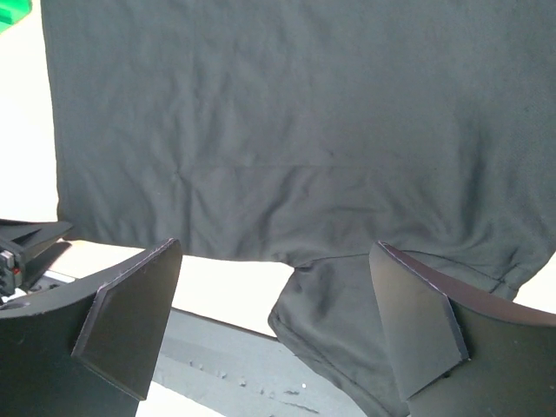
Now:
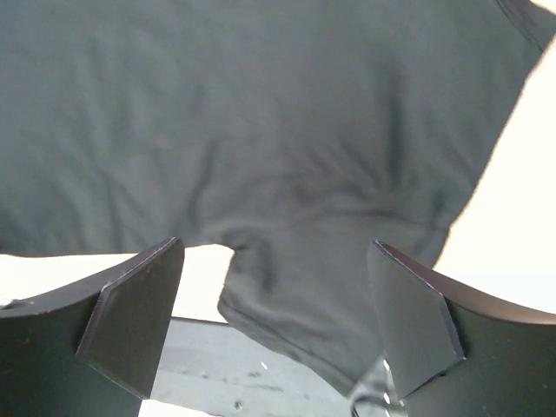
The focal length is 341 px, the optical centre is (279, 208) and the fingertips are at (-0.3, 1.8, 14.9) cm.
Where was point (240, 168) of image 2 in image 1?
[315, 195]
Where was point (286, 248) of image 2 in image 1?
[347, 276]
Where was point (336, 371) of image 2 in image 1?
[377, 405]
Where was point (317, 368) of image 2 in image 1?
[358, 399]
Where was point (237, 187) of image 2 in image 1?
[310, 212]
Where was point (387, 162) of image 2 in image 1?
[462, 212]
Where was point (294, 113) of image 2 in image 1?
[376, 153]
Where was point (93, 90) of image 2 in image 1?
[190, 105]
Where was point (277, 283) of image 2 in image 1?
[333, 308]
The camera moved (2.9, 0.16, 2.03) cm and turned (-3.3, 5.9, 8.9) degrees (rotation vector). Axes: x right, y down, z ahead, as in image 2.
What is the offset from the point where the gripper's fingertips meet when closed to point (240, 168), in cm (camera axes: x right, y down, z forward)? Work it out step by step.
In image 1: (315, 195)
Lens distortion: small
Corrected for the turn = (315, 195) rotated by (3.3, -5.9, -8.9) degrees = (276, 173)
Parallax in x = 276 - 240 = 36 px
Pixels from centre = 276 - 279 = -3 px
Depth = (focal length * move right - pixels from centre * move ahead) / parallax = (341 * 2.9 - (-3) * 2.03) / 36 = (988.9 - (-6.09)) / 36 = 994.99 / 36 = 27.6 cm
Right of the camera = (x - centre x) * depth / focal length = (240 - 279) * 27.6 / 341 = -3.2 cm
Down from the camera = (y - centre y) * depth / focal length = (168 - 208) * 27.6 / 341 = -3.2 cm
Offset = (right, down, depth) - fingertips = (-3.2, -3.2, 27.6) - (-0.3, 1.8, 14.9) = (-2.9, -5.0, 12.7) cm
Between the fingers? no
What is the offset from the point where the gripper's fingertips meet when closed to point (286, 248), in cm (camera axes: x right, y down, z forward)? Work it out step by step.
In image 1: (347, 276)
Lens distortion: small
Corrected for the turn = (347, 276) rotated by (3.3, -5.9, -8.9) degrees = (319, 247)
Parallax in x = 319 - 286 = 33 px
Pixels from centre = 319 - 279 = 40 px
Depth = (focal length * move right - pixels from centre * move ahead) / parallax = (341 * 2.9 - 40 * 2.03) / 33 = (988.9 - 81.2) / 33 = 907.7 / 33 = 27.5 cm
Right of the camera = (x - centre x) * depth / focal length = (286 - 279) * 27.5 / 341 = 0.6 cm
Down from the camera = (y - centre y) * depth / focal length = (248 - 208) * 27.5 / 341 = 3.2 cm
Offset = (right, down, depth) - fingertips = (0.6, 3.2, 27.5) - (-0.3, 1.8, 14.9) = (0.9, 1.4, 12.6) cm
Between the fingers? no
